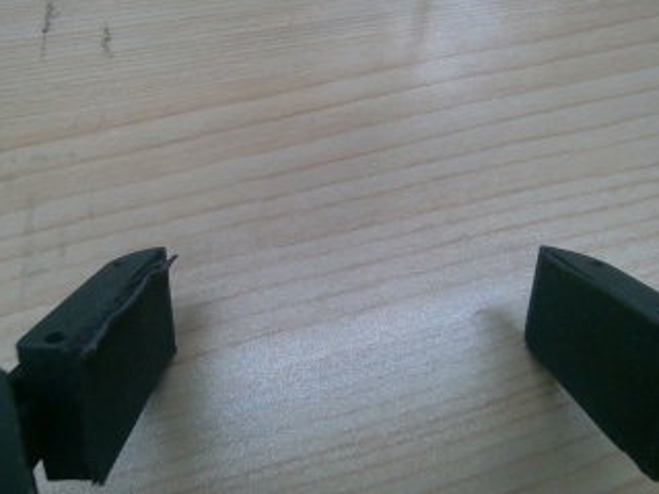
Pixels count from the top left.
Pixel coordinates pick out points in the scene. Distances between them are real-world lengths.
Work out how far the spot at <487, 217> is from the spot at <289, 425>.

7.3 cm

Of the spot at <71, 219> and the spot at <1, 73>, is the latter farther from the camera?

yes

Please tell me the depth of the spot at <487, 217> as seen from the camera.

12.2 cm

